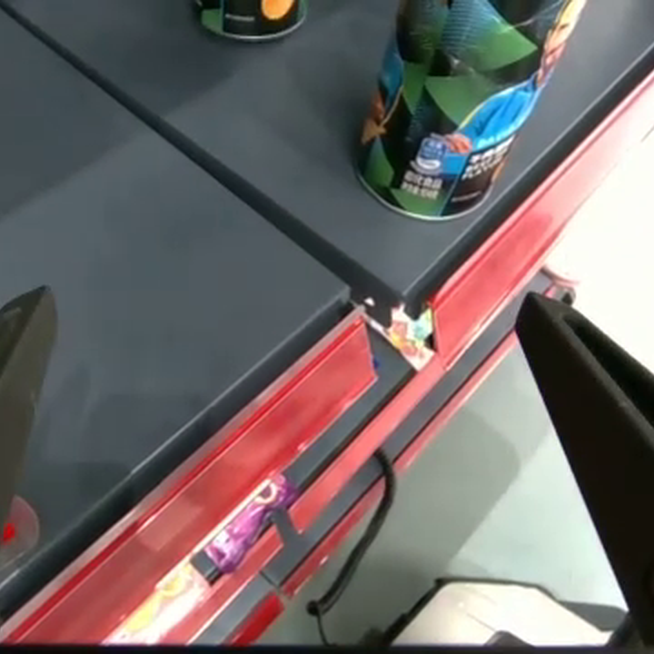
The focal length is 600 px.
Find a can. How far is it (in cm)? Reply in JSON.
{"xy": [475, 48], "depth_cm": 21.0}
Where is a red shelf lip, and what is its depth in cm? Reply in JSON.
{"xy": [99, 589], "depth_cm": 20.2}
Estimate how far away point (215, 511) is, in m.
0.23
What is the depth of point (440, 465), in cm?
114.4
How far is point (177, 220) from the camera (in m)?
0.27
